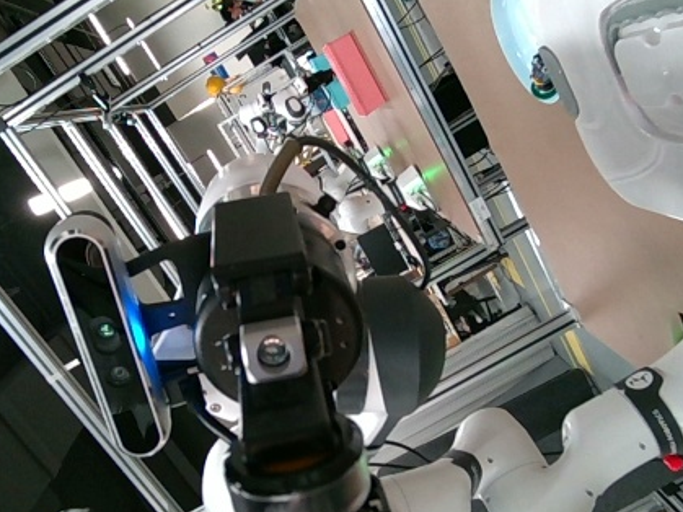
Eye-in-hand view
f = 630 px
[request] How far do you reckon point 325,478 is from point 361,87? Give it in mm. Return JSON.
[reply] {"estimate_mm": 2518}
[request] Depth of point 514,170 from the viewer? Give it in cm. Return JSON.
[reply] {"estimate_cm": 139.4}
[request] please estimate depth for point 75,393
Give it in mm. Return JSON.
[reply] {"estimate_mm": 1482}
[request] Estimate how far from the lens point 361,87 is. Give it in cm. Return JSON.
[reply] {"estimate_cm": 265.9}
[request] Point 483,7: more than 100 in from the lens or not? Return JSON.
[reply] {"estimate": false}
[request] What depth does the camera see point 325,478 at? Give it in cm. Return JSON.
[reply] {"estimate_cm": 26.9}
